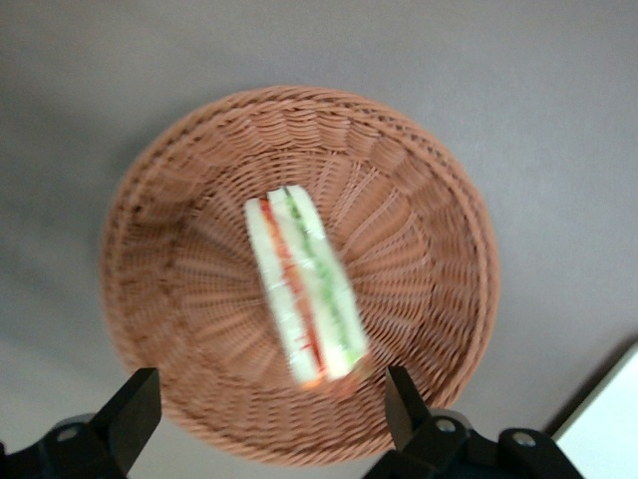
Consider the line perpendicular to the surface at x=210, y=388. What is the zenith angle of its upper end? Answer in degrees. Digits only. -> 59
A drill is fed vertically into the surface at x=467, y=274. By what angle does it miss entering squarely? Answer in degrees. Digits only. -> 61
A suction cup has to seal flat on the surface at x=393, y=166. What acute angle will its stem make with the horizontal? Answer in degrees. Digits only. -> 30
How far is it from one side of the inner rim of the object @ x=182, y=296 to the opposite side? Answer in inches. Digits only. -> 11
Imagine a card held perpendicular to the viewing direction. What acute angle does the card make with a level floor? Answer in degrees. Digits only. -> 14
